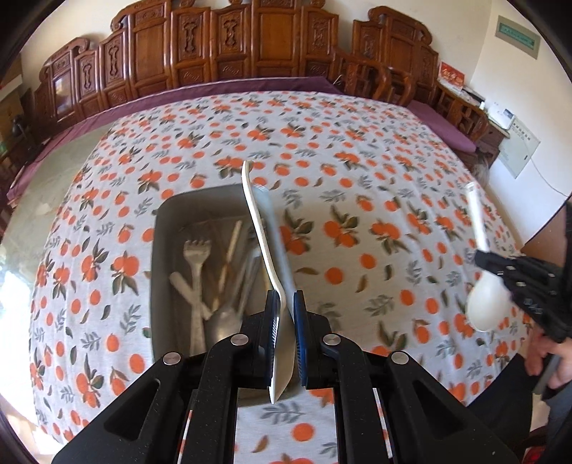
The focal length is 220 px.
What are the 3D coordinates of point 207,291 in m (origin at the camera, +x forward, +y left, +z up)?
(0.216, 0.082, -0.051)

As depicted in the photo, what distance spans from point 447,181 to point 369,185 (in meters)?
0.23

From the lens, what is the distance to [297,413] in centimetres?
15.9

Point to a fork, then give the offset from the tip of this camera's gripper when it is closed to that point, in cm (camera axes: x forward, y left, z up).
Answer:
(195,265), offset (7.8, 9.1, 1.2)

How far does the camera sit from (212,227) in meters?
0.26

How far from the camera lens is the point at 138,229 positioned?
0.827 ft

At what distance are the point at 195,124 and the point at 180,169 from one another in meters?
0.17

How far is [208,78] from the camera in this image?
2.949 ft

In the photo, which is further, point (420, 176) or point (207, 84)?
point (207, 84)

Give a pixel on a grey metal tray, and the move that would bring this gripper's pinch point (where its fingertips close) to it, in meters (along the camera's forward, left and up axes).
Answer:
(157, 263), offset (0.052, 0.122, 0.015)

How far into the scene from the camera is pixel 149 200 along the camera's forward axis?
28.0 cm

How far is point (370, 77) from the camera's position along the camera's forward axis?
0.69 metres

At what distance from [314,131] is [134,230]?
0.38m

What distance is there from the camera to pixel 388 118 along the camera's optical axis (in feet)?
1.70

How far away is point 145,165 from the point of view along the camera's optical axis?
0.32 metres

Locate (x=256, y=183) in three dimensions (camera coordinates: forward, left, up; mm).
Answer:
(309, 42, 85)

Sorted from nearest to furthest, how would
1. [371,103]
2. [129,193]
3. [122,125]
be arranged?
[129,193] < [122,125] < [371,103]

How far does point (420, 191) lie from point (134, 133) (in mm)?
643

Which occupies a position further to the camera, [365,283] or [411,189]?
[411,189]

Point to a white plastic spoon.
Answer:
(260,228)
